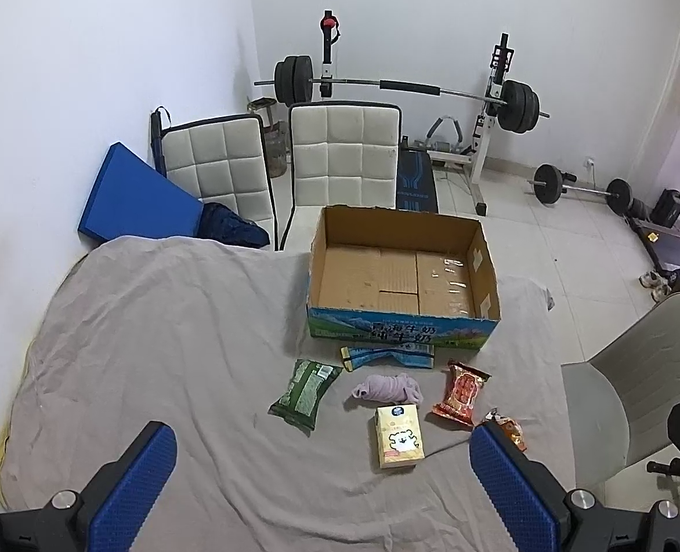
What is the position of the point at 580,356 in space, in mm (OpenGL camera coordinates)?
(1142, -343, -1374)

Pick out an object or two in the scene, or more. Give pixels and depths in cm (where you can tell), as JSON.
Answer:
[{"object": "orange snack packet", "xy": [507, 427]}, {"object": "grey chair", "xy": [650, 383]}, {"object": "blue packet", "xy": [389, 357], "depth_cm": 60.7}, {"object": "grey-covered table", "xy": [180, 360], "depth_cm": 58.5}, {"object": "blue mat", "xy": [134, 198], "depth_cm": 88.4}, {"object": "empty cardboard box", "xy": [400, 279], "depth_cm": 71.8}]

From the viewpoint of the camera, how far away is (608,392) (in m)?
0.829

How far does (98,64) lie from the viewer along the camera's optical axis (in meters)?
0.675

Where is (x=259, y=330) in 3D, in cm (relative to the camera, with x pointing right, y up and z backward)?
(-14.8, -9.9, -63.7)

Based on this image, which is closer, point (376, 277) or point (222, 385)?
point (222, 385)

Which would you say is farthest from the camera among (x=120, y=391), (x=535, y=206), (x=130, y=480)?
(x=535, y=206)

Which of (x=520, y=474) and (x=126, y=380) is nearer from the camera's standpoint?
(x=520, y=474)

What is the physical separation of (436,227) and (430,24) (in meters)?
1.710

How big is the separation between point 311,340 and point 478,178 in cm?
208.6

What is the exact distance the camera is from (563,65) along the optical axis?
164.9 centimetres

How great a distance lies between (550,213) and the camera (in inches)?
82.31

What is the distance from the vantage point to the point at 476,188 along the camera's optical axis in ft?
6.992

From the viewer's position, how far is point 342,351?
60.5cm

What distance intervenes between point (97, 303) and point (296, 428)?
0.520m

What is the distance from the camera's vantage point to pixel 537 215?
2054 mm

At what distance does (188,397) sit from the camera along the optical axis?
0.540 meters

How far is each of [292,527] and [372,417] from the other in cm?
21.6
